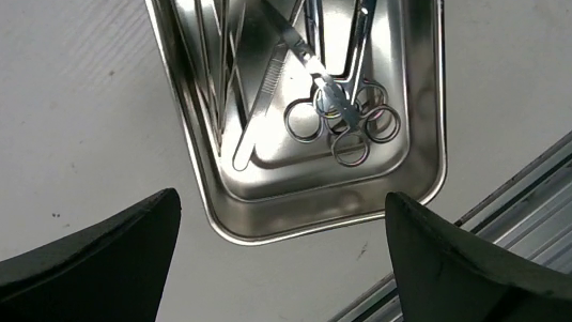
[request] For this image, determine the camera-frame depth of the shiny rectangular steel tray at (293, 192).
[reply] 31.1 cm.
